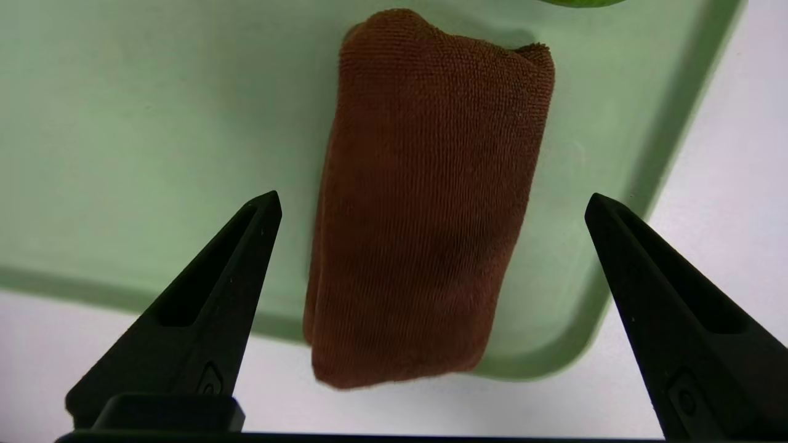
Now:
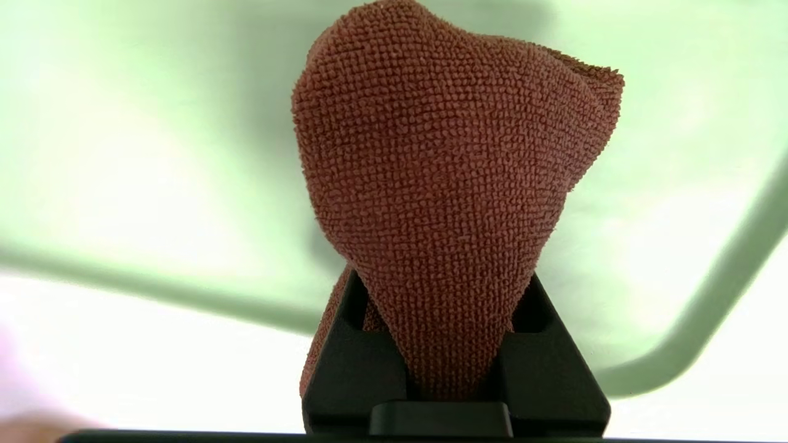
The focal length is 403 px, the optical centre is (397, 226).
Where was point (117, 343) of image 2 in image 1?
[54, 359]
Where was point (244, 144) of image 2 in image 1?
[179, 156]
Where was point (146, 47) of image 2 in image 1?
[85, 69]
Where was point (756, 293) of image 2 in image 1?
hidden
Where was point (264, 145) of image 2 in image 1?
[197, 156]
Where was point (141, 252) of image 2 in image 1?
[80, 263]
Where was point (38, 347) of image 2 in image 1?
out of view
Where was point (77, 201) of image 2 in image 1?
[14, 214]
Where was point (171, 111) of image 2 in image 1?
[109, 127]
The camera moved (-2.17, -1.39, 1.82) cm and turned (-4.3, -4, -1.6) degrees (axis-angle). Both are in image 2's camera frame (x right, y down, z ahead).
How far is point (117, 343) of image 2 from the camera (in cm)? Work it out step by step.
In image 1: (54, 359)
Lens distortion: small
Without the rotation = (54, 359) rotated by (4.3, 4, 1.6) degrees = (103, 312)
Disparity in y = 312 - 343 = -31 px
Pixels from centre = 312 - 226 = 86 px
Depth = (focal length × move down - pixels from centre × move ahead) / disparity = (403 × (-1.39) - 86 × 1.82) / (-31) = (-560.17 - 156.52) / (-31) = -716.69 / (-31) = 23.1 cm
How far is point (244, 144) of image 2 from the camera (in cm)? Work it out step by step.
In image 1: (179, 156)
Lens distortion: small
Without the rotation = (179, 156) rotated by (4.3, 4, 1.6) degrees = (213, 122)
Disparity in x = 213 - 244 = -31 px
Pixels from centre = 213 - 397 = -184 px
Depth = (focal length × move right - pixels from centre × move ahead) / disparity = (403 × (-2.17) - (-184) × 1.82) / (-31) = (-874.51 - (-334.88)) / (-31) = -539.63 / (-31) = 17.4 cm
